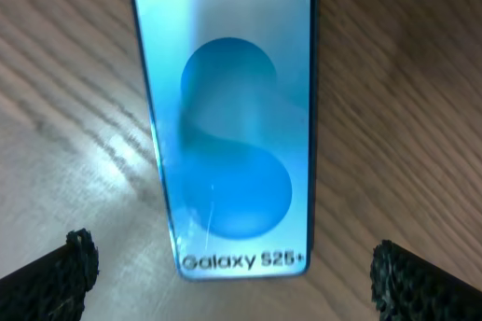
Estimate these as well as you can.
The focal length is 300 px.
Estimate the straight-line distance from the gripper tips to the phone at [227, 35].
Approximately 0.090 m.

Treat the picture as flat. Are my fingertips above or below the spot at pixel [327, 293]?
Above.

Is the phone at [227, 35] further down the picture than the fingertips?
No.

